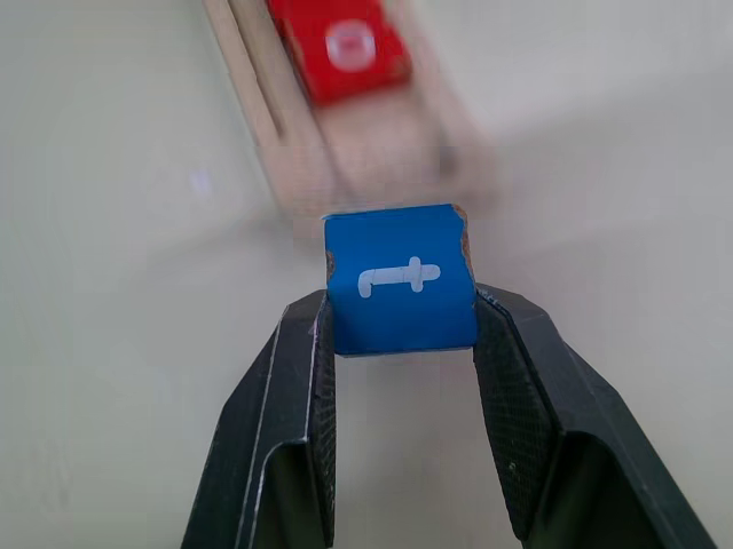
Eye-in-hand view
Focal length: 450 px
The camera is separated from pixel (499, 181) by 12.1 cm.
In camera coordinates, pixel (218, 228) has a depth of 12.1 cm.
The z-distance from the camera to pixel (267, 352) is 7.2 cm.
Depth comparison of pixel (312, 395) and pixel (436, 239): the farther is pixel (436, 239).
